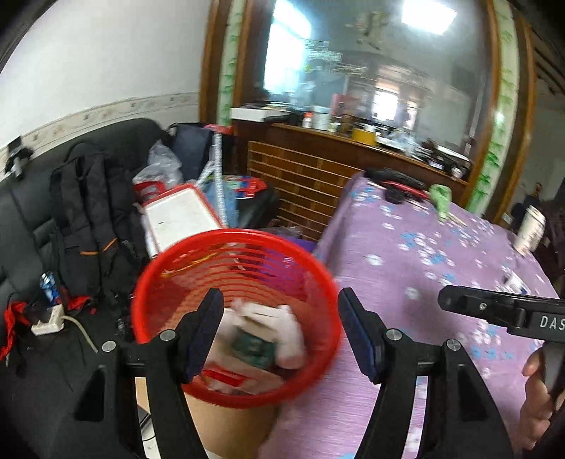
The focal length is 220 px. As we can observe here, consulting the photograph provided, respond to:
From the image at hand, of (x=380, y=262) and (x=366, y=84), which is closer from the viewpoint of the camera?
(x=380, y=262)

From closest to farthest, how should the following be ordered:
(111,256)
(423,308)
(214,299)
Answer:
(214,299)
(423,308)
(111,256)

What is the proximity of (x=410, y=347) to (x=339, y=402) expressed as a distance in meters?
0.134

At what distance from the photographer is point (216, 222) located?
2.210ft

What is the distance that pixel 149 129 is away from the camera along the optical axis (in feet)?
2.728

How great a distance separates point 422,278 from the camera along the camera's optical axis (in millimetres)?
297

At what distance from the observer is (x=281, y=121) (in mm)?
929

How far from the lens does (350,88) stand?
0.844m

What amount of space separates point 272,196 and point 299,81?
656 millimetres

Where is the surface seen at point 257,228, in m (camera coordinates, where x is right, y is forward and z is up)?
(-0.101, 0.932, 0.026)

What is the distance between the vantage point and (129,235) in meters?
0.550

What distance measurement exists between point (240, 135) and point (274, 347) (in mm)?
1092

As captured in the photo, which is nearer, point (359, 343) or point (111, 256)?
point (359, 343)

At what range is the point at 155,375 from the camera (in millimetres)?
52

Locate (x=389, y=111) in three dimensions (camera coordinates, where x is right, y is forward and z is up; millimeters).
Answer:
(513, 817, 585)

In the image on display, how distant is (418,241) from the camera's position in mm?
389

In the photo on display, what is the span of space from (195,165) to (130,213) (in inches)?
16.76

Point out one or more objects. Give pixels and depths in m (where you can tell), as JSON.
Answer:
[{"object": "white cup", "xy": [530, 229]}, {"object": "table", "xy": [441, 254], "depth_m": 0.362}, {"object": "red mesh basket", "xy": [236, 310]}]
